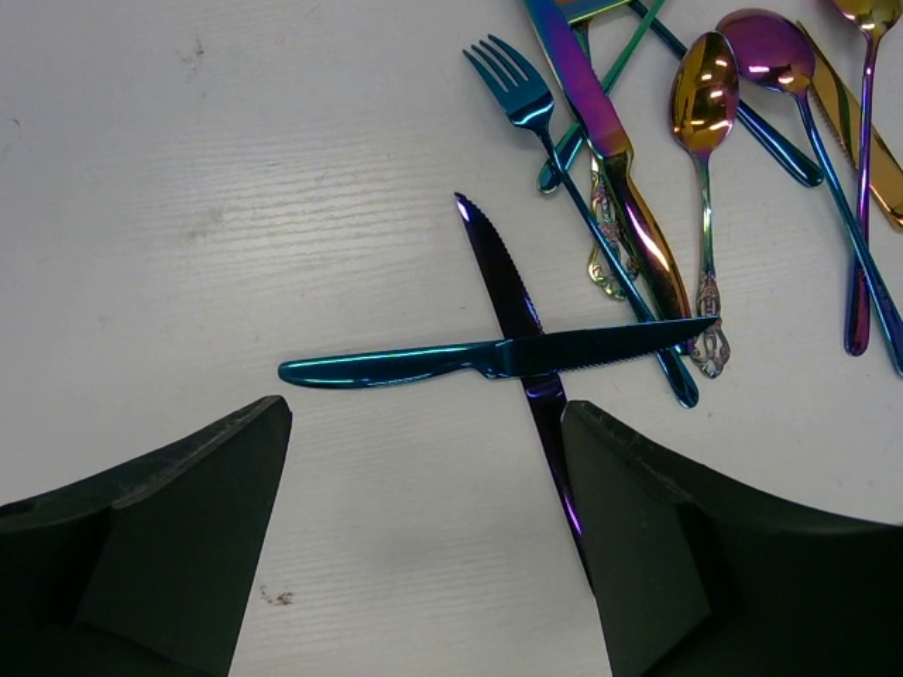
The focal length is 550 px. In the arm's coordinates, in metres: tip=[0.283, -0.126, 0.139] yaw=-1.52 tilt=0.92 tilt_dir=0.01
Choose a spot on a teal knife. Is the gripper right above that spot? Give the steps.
Teal knife: at (423, 363)
Spot straight below the gripper: (420, 391)
Error right in the image: about 0.001 m
Error up in the image: about 0.014 m
Image right, in the arm's axes = (cos(yaw), sin(yaw)) = (cos(-1.52), sin(-1.52)) = (0.051, -0.999)
Image up, in the arm's axes = (-sin(yaw), cos(yaw)) = (0.999, 0.051)
Move = error right * image right + error up * image up = 0.001 * (0.051, -0.999) + 0.014 * (0.999, 0.051) = (0.014, 0.000) m
Target = tip + move = (0.283, -0.126) + (0.014, 0.000) = (0.297, -0.126) m
Distance to move = sqrt(0.014^2 + 0.000^2) = 0.014 m
Lined up (within 0.02 m)? 0.014 < 0.02, so yes
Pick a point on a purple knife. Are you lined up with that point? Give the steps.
Purple knife: at (494, 268)
Spot straight below the gripper: (420, 391)
Error right in the image: about 0.035 m
Error up in the image: about 0.060 m
Image right, in the arm's axes = (cos(yaw), sin(yaw)) = (cos(-1.52), sin(-1.52)) = (0.051, -0.999)
Image up, in the arm's axes = (-sin(yaw), cos(yaw)) = (0.999, 0.051)
Move = error right * image right + error up * image up = 0.035 * (0.051, -0.999) + 0.060 * (0.999, 0.051) = (0.062, -0.032) m
Target = tip + move = (0.283, -0.126) + (0.062, -0.032) = (0.345, -0.158) m
Distance to move = sqrt(0.062^2 + (-0.032)^2) = 0.070 m
Lined up (within 0.02 m)? 0.070 >= 0.02, so no
